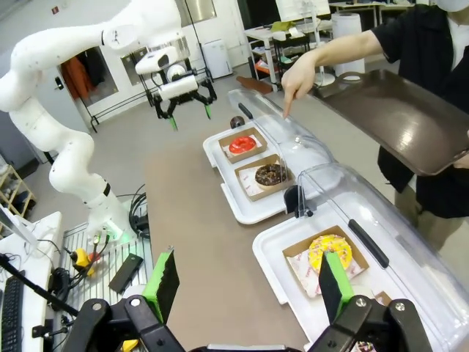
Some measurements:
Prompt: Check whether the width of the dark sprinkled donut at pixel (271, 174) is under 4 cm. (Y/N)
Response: N

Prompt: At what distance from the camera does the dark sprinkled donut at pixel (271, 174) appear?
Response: Around 76.1 cm

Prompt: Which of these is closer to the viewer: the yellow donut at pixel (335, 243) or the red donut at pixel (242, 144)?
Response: The yellow donut

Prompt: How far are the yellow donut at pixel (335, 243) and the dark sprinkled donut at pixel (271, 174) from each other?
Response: Around 29.7 cm

